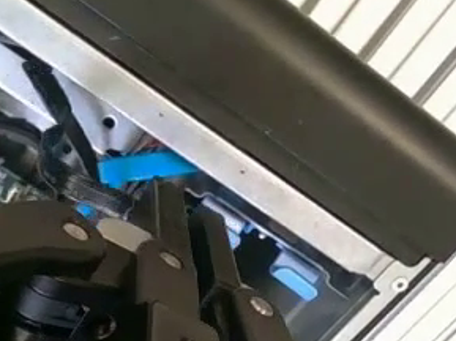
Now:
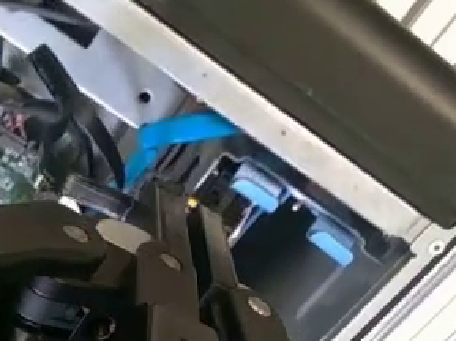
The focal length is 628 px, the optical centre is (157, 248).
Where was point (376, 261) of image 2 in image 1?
[341, 294]
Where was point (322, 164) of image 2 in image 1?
[283, 203]
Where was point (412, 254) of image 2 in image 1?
[376, 291]
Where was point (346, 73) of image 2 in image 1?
[305, 112]
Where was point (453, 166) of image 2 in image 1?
[416, 205]
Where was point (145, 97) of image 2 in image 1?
[109, 122]
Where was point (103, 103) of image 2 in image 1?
hidden
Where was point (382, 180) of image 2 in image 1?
[344, 219]
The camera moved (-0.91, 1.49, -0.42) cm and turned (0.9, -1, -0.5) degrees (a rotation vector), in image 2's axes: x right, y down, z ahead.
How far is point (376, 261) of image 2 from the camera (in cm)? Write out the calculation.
In image 1: (341, 294)
Lens distortion: small
With the camera's turn undone = (341, 294) rotated by (-0.9, 1, 0.5) degrees = (353, 306)
Disparity in y = 306 - 261 = 45 px
Pixels from centre = 306 - 248 = 58 px
Depth = (focal length · move down - pixels from centre · move ahead) / disparity = (628 · 1.49 - 58 · (-0.42)) / 45 = (935.72 - (-24.36)) / 45 = 960.08 / 45 = 21.3 cm
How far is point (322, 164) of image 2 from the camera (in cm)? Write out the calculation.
In image 1: (283, 203)
Lens distortion: small
With the camera's turn undone = (283, 203) rotated by (-0.9, 1, 0.5) degrees = (295, 214)
Disparity in y = 214 - 164 = 50 px
Pixels from centre = 214 - 248 = -34 px
Depth = (focal length · move down - pixels from centre · move ahead) / disparity = (628 · 1.49 - (-34) · (-0.42)) / 50 = (935.72 - 14.28) / 50 = 921.44 / 50 = 18.4 cm
